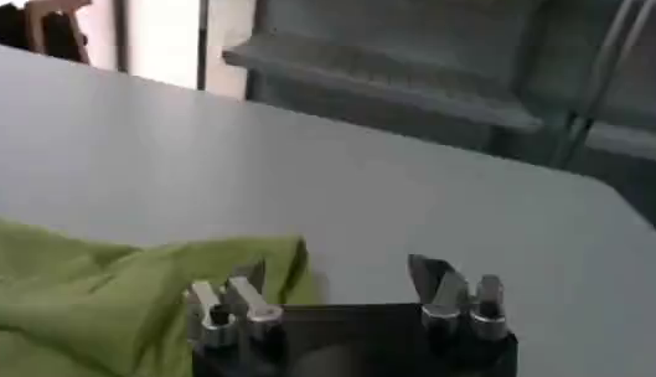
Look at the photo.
How far does the camera sit from pixel (629, 86)? Reply in plain English.
Answer: I'd say 4.0 feet.
Which object lies further away from the lens, pixel (218, 25) or pixel (638, 194)? Reply in plain English.
Answer: Pixel (218, 25) sits farther back.
Tell me: pixel (215, 132) or pixel (609, 175), which is nearer the camera? Reply in plain English.
Answer: Pixel (215, 132) is the nearer one.
the camera and pixel (248, 226) more than 0.59 feet apart? Return a boolean.
Answer: true
Distance from camera to pixel (63, 246): does it exceed 2 feet? Return a boolean.
Answer: false
